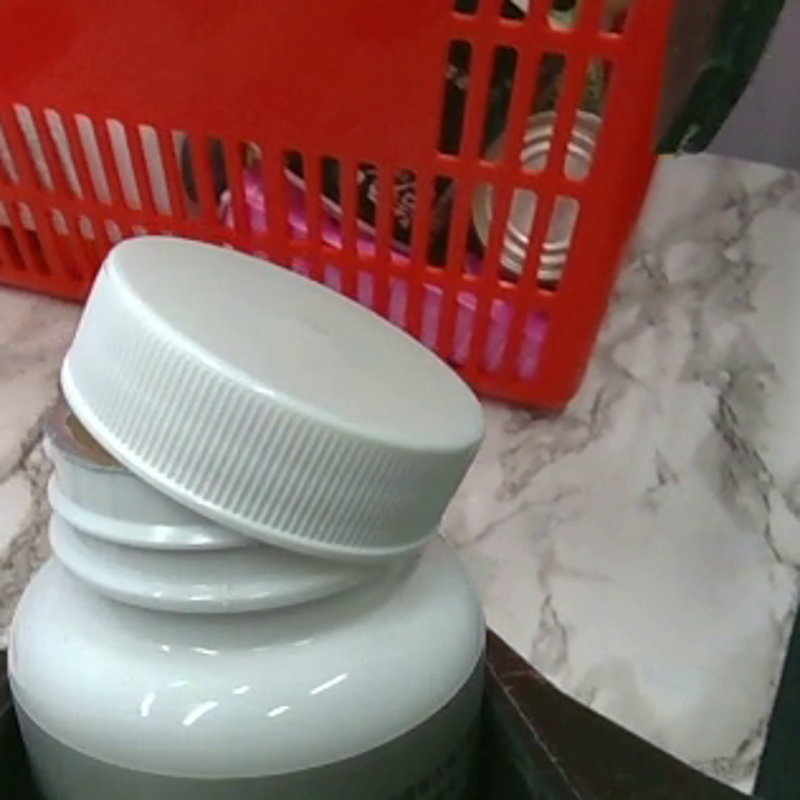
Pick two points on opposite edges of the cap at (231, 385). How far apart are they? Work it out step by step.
Actual span ≈ 3.6 cm
Endpoints: (85, 312), (449, 495)
Span in pixels = √((449 - 85)² + (495 - 312)²) = 407 px
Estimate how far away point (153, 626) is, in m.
0.088
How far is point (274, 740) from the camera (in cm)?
8.5
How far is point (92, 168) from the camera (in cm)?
42.0
